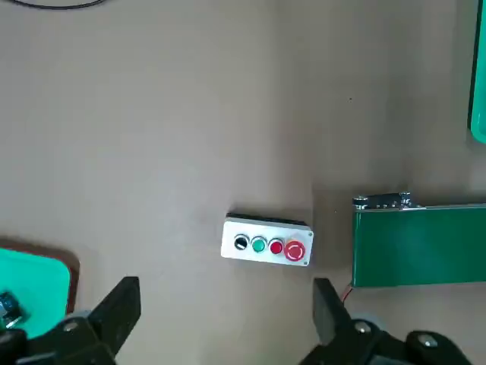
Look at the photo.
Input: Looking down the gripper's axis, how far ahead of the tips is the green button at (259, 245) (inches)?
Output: The green button at (259, 245) is 15.0in ahead.
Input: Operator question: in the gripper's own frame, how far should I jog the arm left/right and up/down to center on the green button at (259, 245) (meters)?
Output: Move the gripper 0.030m to the right and 0.107m down.
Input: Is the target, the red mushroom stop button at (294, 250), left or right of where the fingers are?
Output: Right, I think.
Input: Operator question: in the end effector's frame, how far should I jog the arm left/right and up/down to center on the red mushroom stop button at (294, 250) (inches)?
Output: It's 3.7in to the right and 4.5in down.
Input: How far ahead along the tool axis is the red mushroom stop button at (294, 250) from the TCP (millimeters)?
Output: Close to 374mm.
